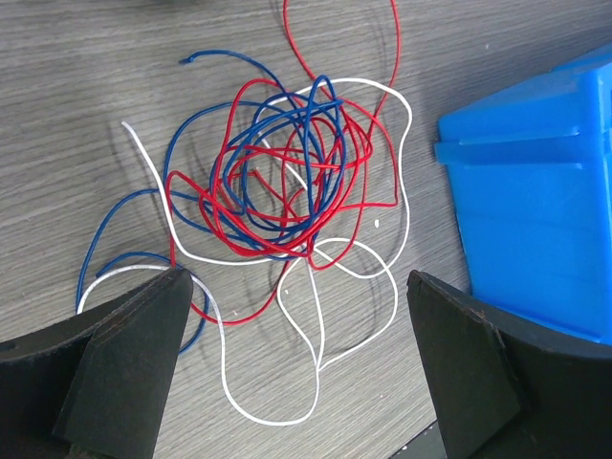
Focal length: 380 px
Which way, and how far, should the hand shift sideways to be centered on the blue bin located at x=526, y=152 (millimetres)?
right: 132 millimetres

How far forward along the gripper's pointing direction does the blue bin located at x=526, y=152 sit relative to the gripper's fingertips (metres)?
0.092 metres

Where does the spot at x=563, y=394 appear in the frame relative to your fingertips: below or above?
below

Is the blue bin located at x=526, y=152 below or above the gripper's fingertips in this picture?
above

